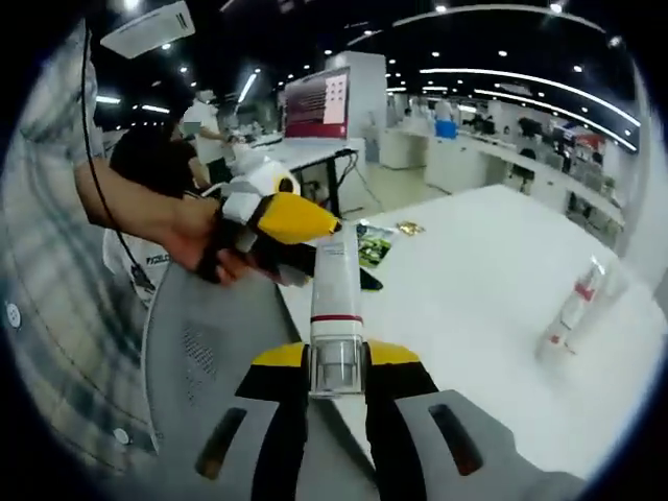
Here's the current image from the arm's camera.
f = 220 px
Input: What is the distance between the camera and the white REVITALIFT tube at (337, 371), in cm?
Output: Approximately 9.3 cm.
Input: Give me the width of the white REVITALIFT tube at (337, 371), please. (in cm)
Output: About 2.5 cm.
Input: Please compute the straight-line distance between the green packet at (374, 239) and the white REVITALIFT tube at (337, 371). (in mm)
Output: Roughly 424 mm.
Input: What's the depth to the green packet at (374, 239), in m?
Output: Close to 0.502 m.
